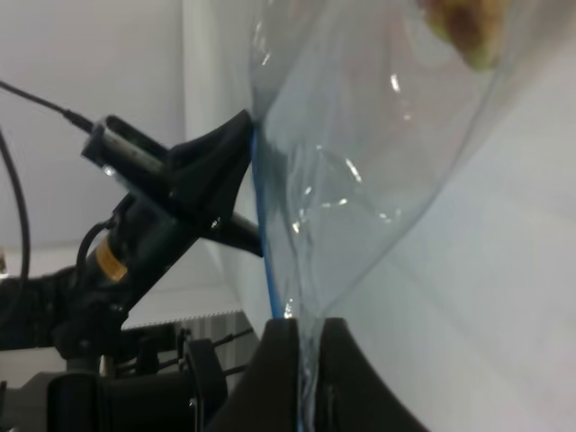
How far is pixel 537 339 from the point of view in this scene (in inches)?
4.05

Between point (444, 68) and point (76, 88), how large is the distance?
0.66 m

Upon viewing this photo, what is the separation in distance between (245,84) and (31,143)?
468 millimetres

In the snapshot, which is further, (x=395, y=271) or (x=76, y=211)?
(x=76, y=211)

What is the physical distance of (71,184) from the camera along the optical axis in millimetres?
894

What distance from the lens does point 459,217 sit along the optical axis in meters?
0.24

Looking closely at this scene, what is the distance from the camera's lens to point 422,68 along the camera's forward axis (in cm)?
25.9

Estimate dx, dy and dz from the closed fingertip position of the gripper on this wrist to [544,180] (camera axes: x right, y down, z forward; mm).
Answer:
(87, -45, 75)

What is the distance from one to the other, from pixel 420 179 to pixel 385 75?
0.200ft

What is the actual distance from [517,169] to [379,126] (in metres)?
0.10

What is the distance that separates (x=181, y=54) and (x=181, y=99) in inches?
2.89

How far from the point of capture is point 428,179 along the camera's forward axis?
0.26 m

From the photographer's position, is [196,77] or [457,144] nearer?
[457,144]

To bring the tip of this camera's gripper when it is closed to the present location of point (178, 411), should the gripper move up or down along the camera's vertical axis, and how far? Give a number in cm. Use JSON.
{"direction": "down", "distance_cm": 16.5}

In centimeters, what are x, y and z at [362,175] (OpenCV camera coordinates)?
(4.5, -2.6, 32.0)

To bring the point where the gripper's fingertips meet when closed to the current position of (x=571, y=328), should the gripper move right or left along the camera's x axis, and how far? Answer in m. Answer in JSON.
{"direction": "right", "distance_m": 0.094}

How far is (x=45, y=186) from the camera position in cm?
88.2

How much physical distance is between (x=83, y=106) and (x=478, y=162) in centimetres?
69.5

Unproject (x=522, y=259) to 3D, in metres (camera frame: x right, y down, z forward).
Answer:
(0.090, 0.015, 0.207)

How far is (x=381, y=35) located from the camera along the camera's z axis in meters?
0.29

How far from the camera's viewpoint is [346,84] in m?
0.33

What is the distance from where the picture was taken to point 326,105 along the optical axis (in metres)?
0.35

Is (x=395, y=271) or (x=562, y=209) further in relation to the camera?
(x=395, y=271)

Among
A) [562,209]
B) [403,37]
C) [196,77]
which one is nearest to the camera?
[562,209]

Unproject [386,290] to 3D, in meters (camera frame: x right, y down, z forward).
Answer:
(0.056, 0.039, 0.302)

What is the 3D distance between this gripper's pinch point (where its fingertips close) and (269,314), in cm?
39.9

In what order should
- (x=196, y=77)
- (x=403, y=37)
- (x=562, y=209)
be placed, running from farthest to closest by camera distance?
(x=196, y=77) → (x=403, y=37) → (x=562, y=209)
